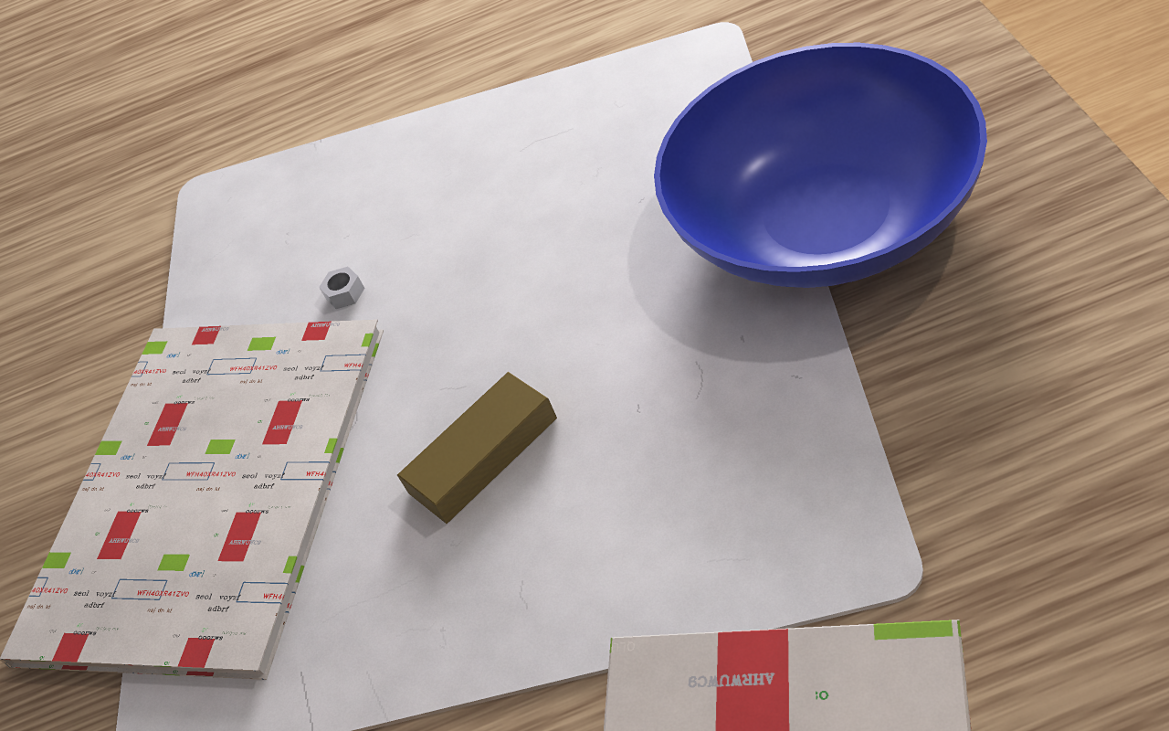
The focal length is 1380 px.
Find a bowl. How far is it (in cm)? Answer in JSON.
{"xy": [821, 164], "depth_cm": 70.6}
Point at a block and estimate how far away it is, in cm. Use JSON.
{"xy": [477, 447], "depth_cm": 62.9}
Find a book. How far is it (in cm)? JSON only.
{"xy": [200, 503], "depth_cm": 66.1}
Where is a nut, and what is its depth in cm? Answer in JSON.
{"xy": [340, 281], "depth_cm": 74.4}
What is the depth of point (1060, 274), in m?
0.63
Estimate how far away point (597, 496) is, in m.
0.61
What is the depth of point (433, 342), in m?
0.70
